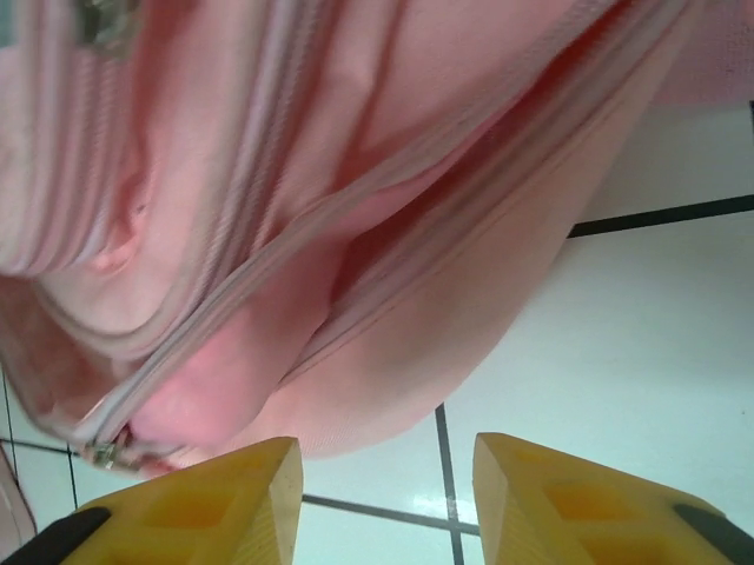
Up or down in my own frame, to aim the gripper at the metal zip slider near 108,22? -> up
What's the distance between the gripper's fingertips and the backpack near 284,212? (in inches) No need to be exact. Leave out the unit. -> 2
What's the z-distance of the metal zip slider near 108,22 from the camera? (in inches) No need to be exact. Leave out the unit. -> 3
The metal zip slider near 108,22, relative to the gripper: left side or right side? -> left
